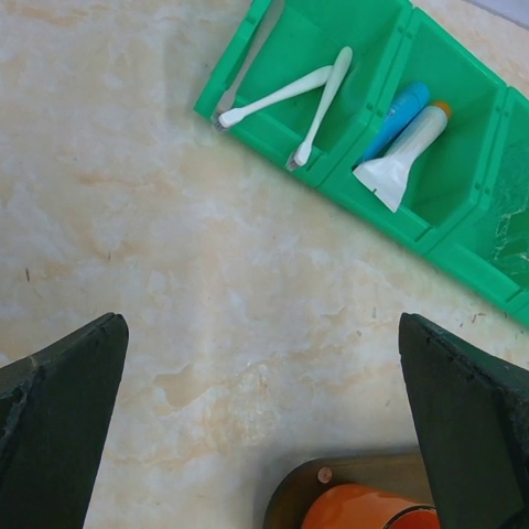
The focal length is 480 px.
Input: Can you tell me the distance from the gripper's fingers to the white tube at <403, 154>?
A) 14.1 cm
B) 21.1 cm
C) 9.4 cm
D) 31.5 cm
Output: D
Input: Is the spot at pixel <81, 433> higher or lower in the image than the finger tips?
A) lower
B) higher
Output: A
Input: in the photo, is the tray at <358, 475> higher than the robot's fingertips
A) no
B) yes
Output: A
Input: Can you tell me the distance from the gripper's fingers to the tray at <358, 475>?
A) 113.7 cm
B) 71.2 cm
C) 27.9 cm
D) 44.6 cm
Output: C
